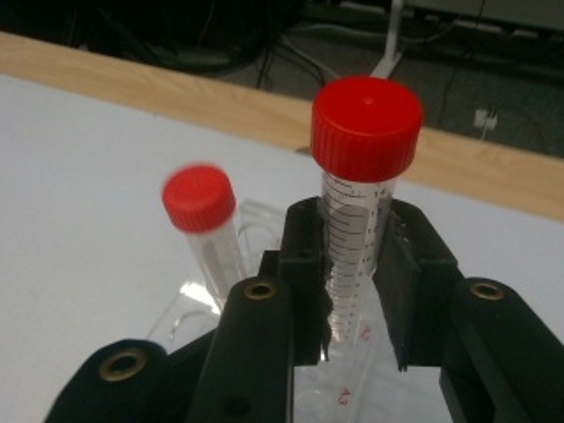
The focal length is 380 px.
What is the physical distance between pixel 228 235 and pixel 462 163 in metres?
0.268

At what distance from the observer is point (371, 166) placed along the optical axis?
61 mm

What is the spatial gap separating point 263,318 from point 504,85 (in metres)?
1.728

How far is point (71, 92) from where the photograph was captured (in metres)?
0.433

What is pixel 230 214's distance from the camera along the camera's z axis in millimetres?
122

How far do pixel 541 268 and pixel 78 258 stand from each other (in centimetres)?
30.0

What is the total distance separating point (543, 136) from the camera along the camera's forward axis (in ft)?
4.047

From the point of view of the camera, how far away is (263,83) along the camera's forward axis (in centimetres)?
156.2

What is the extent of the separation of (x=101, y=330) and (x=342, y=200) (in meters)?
0.205

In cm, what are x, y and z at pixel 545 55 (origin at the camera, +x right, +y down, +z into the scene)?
(114.4, -67.8, 156.2)

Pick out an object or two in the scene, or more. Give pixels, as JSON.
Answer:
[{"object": "clamped red-capped clear plastic tube", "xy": [362, 203]}]

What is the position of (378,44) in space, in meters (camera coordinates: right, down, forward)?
(0.439, -0.757, 1.705)

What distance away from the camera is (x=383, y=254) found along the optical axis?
3.51 inches

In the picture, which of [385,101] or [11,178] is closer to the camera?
[385,101]

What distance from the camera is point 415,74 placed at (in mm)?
1529

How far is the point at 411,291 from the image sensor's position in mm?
73

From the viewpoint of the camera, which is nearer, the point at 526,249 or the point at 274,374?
the point at 274,374
